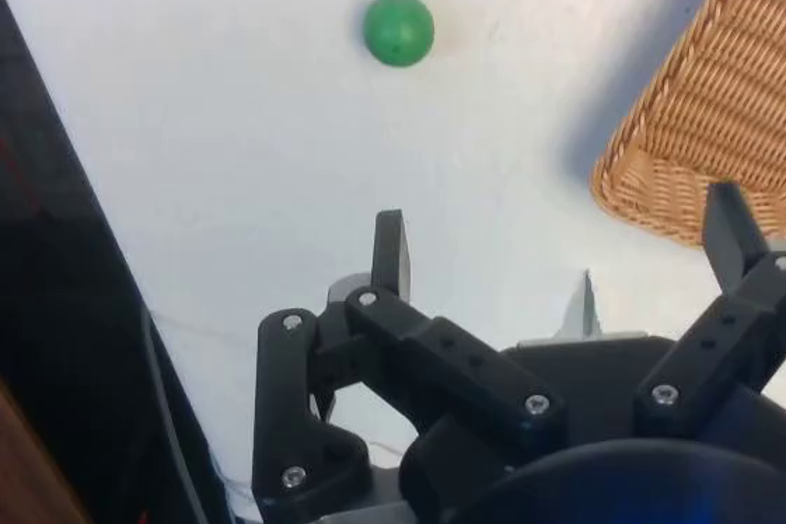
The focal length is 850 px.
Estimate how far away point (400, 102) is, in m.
0.592
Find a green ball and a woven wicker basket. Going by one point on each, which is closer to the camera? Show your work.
Green ball: at (398, 28), depth ≈ 51.4 cm
Woven wicker basket: at (757, 114), depth ≈ 57.7 cm
Depths: 51.4 < 57.7
Closer: green ball
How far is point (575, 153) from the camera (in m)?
0.619
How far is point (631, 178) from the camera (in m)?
0.583
